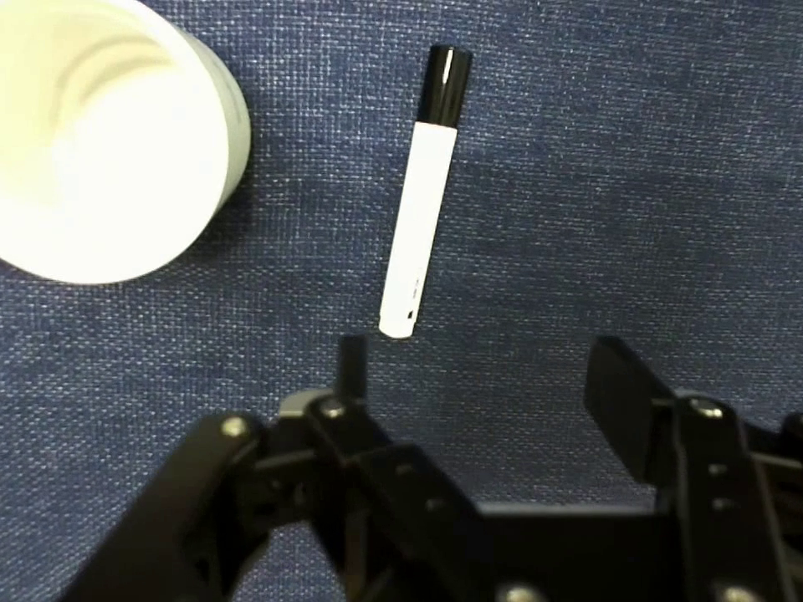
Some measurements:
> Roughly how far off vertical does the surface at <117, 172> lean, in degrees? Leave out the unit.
88
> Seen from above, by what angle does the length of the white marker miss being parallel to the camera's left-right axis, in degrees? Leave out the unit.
79
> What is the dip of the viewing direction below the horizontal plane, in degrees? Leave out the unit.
69
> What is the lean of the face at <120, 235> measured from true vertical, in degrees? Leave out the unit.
21
